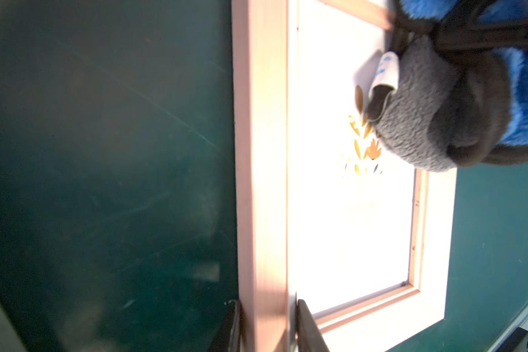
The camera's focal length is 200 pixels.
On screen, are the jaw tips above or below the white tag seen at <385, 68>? below
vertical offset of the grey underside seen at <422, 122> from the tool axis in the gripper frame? 6.9 cm up
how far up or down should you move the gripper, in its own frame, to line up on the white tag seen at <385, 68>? 9.1 cm up
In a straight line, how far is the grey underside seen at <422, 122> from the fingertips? 11.1 cm
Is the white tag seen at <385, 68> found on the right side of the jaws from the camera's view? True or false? true
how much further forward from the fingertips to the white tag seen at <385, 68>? 5.6 cm
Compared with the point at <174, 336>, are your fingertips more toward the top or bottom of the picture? top
